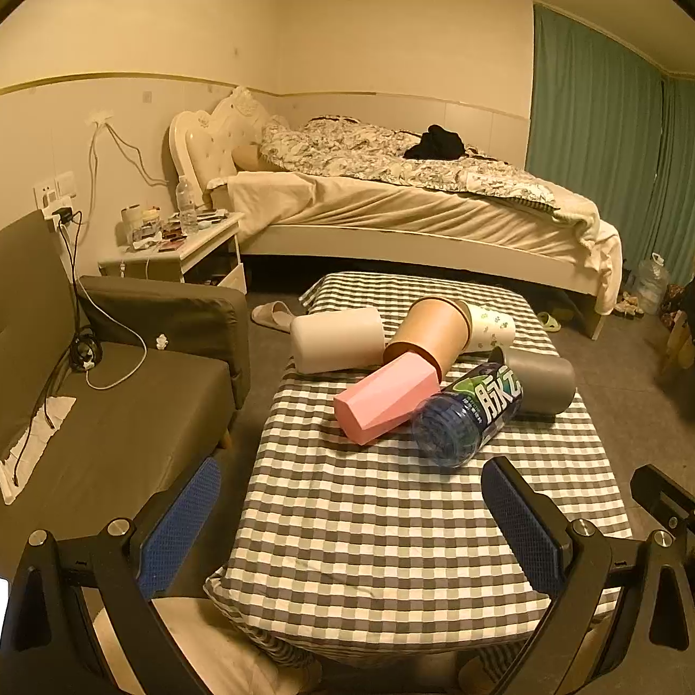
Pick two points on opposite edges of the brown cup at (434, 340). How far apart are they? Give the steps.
Real size: about 7.2 cm
Edge pixels: (403, 322), (457, 354)
Apparent size = sqrt((457 - 403)^2 + (354 - 322)^2) = 63 px
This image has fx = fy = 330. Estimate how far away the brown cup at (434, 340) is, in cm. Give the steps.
Distance from the camera = focal length * real size / apparent size = 330 * 7.2 / 63 = 37.7 cm
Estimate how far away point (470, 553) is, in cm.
23.3
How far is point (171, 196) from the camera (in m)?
1.20
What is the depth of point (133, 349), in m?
0.74
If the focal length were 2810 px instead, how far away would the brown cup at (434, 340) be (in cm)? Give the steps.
Distance from the camera = focal length * real size / apparent size = 2810 * 7.2 / 63 = 321.1 cm
